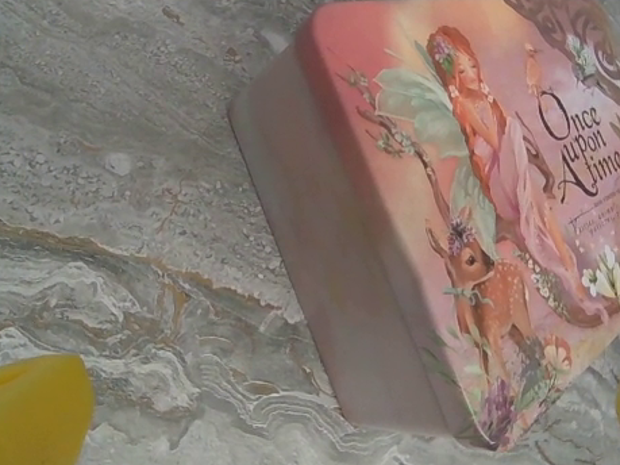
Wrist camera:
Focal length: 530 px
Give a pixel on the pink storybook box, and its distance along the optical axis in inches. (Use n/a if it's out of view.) 488,199, 9 inches
